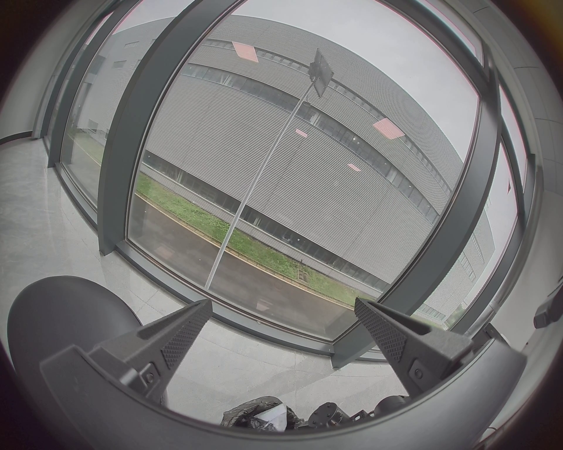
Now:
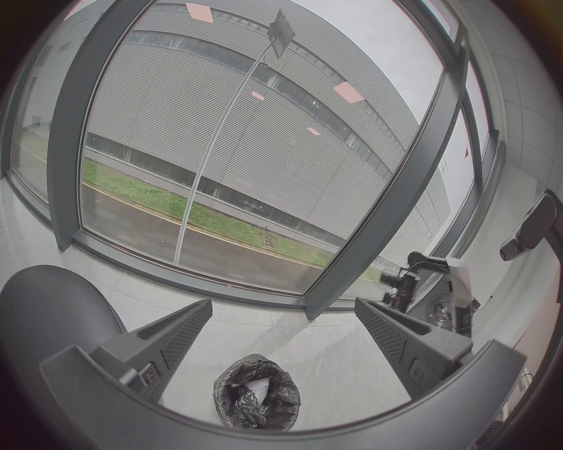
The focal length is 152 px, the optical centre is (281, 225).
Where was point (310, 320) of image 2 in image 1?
[335, 368]
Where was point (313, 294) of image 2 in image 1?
[344, 342]
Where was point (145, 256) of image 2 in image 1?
[182, 278]
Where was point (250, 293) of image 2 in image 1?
[279, 332]
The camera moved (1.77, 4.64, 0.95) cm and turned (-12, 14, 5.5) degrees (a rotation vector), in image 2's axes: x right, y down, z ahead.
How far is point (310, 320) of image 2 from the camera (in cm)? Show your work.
Match in image 1: (335, 368)
Lens distortion: too large to triangulate
Estimated depth ≈ 85.9 cm
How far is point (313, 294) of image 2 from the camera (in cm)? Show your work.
Match in image 1: (344, 342)
Lens distortion: too large to triangulate
Estimated depth ≈ 87.9 cm
